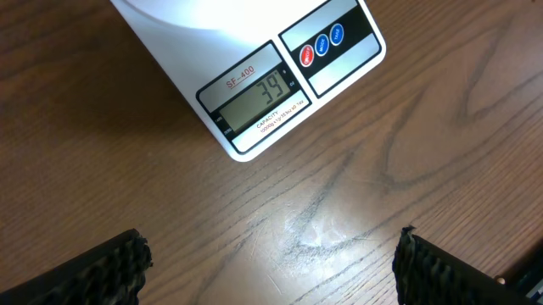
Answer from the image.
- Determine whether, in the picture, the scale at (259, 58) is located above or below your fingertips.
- Above
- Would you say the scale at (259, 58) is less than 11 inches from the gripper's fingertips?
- Yes
